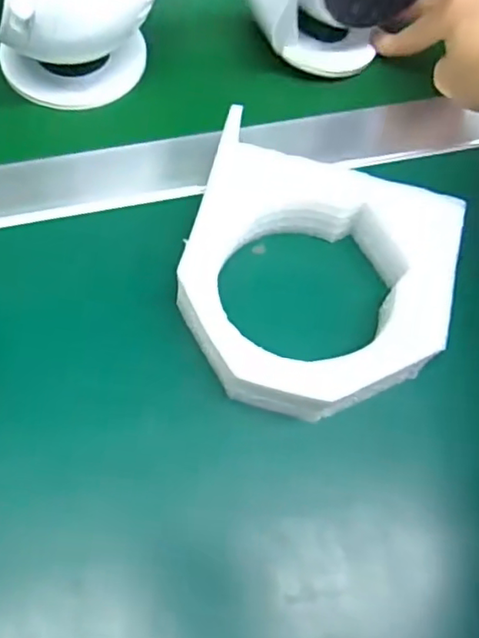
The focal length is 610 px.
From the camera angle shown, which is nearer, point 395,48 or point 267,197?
point 267,197

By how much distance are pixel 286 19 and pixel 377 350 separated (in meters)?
0.197

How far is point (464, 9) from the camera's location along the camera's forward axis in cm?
31.9

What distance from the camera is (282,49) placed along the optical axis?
367 mm

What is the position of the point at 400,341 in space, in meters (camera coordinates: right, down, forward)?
(0.070, 0.010, 0.269)

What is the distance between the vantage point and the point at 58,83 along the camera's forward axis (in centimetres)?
35.9

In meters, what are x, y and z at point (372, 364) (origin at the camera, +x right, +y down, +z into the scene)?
(0.057, 0.020, 0.262)

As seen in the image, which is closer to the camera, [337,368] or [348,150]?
[337,368]

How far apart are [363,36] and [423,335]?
22.1cm

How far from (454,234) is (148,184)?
0.169 meters

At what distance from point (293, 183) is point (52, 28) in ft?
0.453

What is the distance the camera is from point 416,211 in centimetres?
30.0

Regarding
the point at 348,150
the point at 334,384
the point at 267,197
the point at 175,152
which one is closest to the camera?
the point at 334,384

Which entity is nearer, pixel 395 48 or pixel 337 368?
pixel 337 368

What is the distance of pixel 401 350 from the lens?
10.47 inches

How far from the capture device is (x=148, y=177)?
353 mm

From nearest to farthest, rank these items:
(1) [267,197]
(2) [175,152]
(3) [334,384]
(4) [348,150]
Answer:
1. (3) [334,384]
2. (1) [267,197]
3. (2) [175,152]
4. (4) [348,150]

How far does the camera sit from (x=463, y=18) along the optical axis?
320mm

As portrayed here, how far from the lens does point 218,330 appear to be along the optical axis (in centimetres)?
26.2

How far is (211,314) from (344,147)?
7.33 inches

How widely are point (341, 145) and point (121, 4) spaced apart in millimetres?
158

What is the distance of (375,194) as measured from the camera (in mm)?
306

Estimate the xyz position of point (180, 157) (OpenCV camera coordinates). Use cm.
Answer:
(-3.4, -9.2, 35.6)
